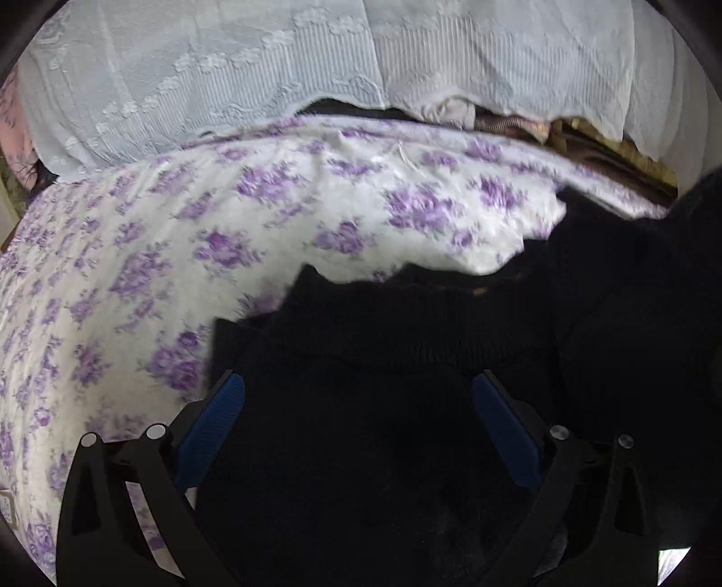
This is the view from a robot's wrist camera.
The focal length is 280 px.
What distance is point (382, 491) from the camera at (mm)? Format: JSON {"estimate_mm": 107}
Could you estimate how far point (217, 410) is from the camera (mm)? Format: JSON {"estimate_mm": 87}
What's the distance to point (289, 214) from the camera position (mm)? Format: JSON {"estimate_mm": 246}
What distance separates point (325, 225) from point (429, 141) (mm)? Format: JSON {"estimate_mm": 181}
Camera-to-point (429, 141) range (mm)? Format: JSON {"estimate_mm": 296}
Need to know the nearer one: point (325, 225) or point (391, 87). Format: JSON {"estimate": "point (325, 225)"}
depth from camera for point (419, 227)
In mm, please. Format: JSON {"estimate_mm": 246}
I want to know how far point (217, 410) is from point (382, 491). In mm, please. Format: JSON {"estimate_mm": 83}
